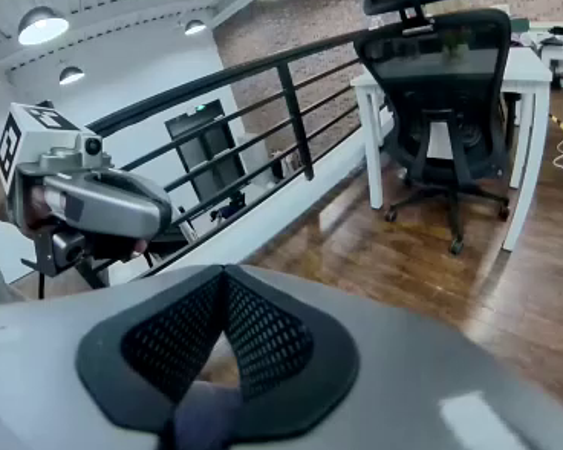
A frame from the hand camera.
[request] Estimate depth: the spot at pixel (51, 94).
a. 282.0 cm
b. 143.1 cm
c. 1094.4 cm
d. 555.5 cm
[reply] a.
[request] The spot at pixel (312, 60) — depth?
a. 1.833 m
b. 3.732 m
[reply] b.
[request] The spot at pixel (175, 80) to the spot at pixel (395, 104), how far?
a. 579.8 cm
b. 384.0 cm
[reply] a.
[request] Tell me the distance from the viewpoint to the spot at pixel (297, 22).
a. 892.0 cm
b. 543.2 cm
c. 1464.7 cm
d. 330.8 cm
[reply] d.
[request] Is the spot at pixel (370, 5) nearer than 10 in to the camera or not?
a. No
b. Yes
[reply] a.
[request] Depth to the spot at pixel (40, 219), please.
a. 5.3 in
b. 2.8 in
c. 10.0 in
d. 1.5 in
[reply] a.
